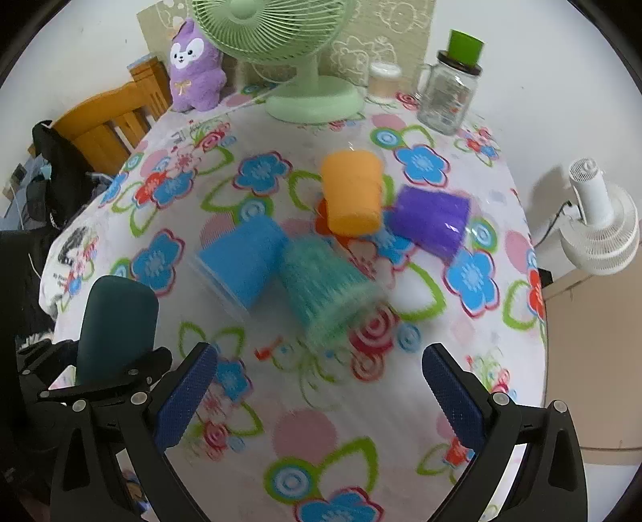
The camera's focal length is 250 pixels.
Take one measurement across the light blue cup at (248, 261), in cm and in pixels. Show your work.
Real span ≈ 5.6 cm
Edge pixels: (229, 232), (265, 286)
Span in the image = √((265 - 229)² + (286 - 232)²) = 65 px
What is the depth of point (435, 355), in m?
0.098
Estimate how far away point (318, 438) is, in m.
0.191
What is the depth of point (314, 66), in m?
0.295
